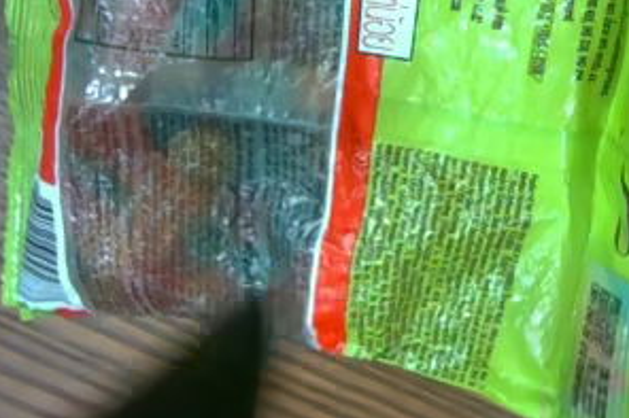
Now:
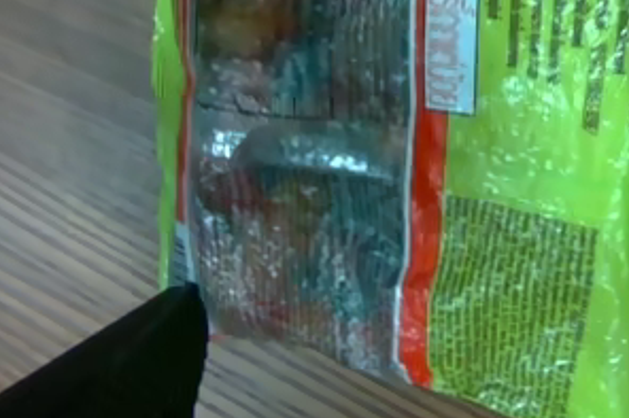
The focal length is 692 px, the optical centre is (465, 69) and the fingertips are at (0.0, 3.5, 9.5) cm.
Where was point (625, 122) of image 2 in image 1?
[571, 69]
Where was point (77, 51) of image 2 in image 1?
out of view
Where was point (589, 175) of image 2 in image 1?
[532, 122]
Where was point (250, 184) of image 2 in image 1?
[143, 134]
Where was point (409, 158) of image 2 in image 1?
[337, 104]
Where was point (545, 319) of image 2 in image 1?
[474, 268]
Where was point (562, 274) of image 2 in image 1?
[499, 220]
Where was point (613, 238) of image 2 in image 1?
[553, 185]
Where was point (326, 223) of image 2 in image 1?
[233, 177]
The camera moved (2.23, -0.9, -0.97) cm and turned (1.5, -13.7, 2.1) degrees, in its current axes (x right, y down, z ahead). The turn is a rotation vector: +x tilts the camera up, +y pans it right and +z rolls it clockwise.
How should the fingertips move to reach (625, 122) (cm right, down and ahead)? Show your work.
In image 1: (571, 69)
Lens distortion: small
With the camera's turn undone = (571, 69) rotated by (-1.5, 13.7, -2.1) degrees = (751, 80)
Parallax in x = 751 - 625 = 126 px
Pixels from centre = 751 - 465 = 286 px
Depth = (focal length × move right - pixels from centre × move ahead) / parallax = (692 × 2.23 - 286 × (-0.97)) / 126 = (1543.16 - (-277.42)) / 126 = 1820.58 / 126 = 14.4 cm
Right of the camera = (x - centre x) × depth / focal length = (625 - 465) × 14.4 / 692 = 3.3 cm
Down from the camera = (y - centre y) × depth / focal length = (122 - 69) × 14.4 / 692 = 1.1 cm
Offset = (right, down, depth) - fingertips = (3.3, 1.1, 14.4) - (0.0, 3.5, 9.5) = (3.3, -2.4, 4.9) cm
Between the fingers? no
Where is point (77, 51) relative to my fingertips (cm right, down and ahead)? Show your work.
In image 1: out of view, so can't triangulate
Estimated depth ≈ 23.0 cm
Right of the camera = (x - centre x) × depth / focal length = (77 - 465) × 23.0 / 692 = -12.9 cm
Down from the camera = (y - centre y) × depth / focal length = (51 - 69) × 23.0 / 692 = -0.6 cm
Offset = (right, down, depth) - fingertips = (-12.9, -0.6, 23.0) - (0.0, 3.5, 9.5) = (-12.9, -4.1, 13.5) cm
Between the fingers? no
